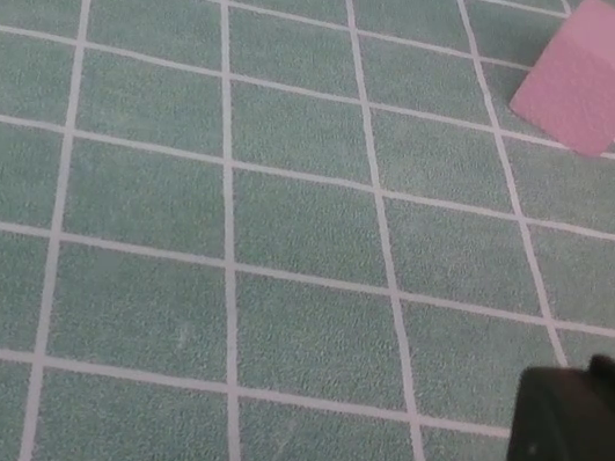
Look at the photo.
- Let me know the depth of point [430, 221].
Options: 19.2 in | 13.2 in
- 13.2 in
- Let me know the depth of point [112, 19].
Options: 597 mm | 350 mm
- 350 mm
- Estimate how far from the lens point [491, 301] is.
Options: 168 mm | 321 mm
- 321 mm
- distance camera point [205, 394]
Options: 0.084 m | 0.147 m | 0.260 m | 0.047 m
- 0.260 m
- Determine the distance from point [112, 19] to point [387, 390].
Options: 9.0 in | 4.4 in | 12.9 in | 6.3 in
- 6.3 in
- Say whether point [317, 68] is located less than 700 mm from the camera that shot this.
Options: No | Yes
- Yes
